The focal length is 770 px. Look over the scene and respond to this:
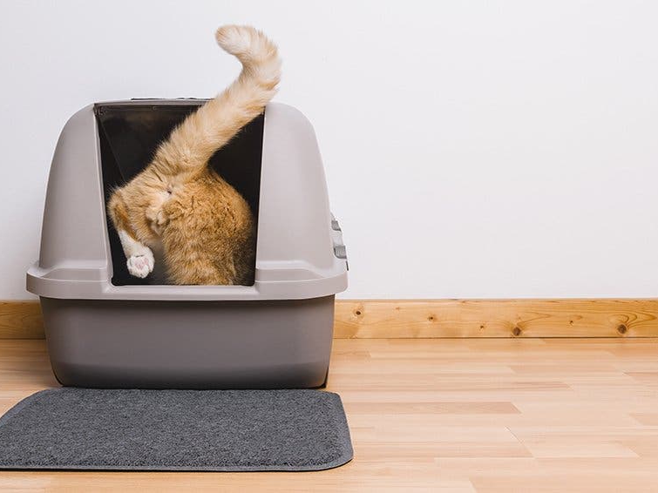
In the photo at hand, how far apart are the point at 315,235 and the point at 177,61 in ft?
2.45

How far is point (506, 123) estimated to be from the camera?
1.92 meters

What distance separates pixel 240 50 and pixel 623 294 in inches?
46.7

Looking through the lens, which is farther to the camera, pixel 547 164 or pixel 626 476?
pixel 547 164

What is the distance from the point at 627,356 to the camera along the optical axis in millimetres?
1733

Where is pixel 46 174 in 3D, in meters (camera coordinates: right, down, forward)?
(-0.70, -0.18, 1.94)

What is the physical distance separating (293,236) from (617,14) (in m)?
1.10

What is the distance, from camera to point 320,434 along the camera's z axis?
115cm

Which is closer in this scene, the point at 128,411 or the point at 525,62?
the point at 128,411

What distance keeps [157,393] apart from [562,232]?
1099 mm

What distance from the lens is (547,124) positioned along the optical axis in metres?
1.92

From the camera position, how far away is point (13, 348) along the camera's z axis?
1.86m

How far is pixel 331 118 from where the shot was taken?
1.92m

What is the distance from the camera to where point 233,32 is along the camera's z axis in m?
1.39

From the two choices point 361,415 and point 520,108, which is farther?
point 520,108

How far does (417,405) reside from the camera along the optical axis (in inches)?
52.8

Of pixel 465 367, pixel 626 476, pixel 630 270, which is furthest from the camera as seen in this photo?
pixel 630 270

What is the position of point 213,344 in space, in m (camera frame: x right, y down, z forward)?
(-0.21, 0.18, 1.40)

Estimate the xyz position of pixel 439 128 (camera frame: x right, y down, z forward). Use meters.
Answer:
(0.28, -0.30, 1.92)

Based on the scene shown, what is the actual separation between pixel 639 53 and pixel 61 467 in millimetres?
1634

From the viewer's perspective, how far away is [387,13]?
1.89 m

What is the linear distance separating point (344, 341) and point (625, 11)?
1095 mm

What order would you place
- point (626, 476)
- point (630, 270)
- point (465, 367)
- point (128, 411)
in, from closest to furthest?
point (626, 476)
point (128, 411)
point (465, 367)
point (630, 270)
